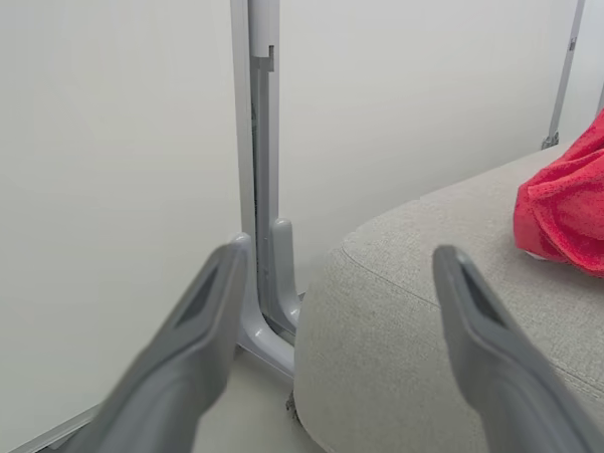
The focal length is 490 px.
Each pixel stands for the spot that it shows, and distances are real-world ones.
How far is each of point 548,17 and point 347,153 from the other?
0.800 m

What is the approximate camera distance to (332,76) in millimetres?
774

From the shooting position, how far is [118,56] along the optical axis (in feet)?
1.788

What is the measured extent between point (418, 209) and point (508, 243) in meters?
0.129

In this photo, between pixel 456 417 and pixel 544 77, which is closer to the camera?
pixel 456 417

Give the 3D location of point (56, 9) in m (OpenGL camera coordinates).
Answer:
(-0.234, 0.209, -0.492)

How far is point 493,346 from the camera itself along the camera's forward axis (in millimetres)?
72

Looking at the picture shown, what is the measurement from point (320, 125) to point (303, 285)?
292 millimetres

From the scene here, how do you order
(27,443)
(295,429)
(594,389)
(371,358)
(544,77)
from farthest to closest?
(544,77)
(295,429)
(27,443)
(371,358)
(594,389)

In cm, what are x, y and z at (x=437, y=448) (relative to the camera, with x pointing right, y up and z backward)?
(11.4, -18.7, -40.2)

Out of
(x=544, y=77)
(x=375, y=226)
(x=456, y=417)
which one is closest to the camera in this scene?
(x=456, y=417)

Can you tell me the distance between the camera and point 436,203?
1.866 ft

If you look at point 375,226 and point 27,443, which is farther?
point 27,443

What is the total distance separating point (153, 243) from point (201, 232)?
0.070 metres

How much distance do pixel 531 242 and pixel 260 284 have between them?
0.498 m

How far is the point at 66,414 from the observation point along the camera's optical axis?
643 mm

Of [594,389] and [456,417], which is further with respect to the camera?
[456,417]

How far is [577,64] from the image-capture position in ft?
4.625

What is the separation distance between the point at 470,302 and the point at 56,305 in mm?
596

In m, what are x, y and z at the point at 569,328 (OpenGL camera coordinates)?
(0.200, -0.077, -0.349)

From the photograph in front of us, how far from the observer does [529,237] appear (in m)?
0.397

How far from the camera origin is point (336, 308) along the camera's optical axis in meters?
0.490

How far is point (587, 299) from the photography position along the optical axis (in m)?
0.366
